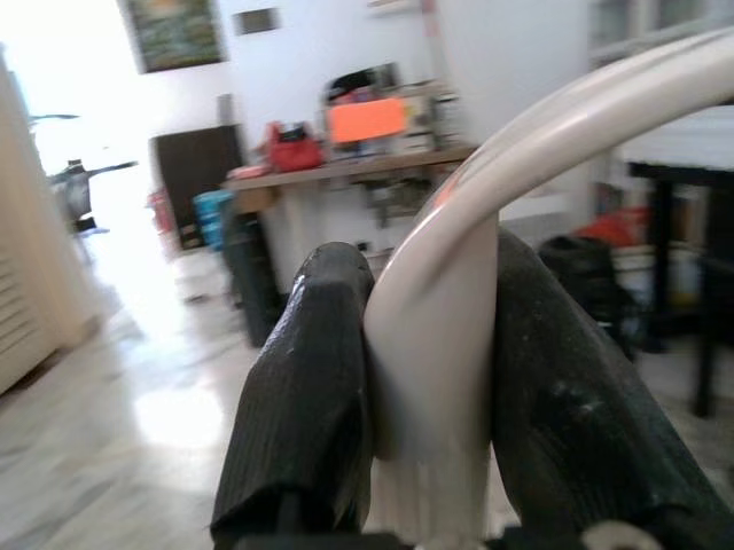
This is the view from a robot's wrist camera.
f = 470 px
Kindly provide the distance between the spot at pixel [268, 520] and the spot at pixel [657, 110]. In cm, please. 11.0
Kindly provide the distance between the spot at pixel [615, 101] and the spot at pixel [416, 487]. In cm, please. 7.9
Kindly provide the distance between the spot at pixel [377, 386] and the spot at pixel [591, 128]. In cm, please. 6.4
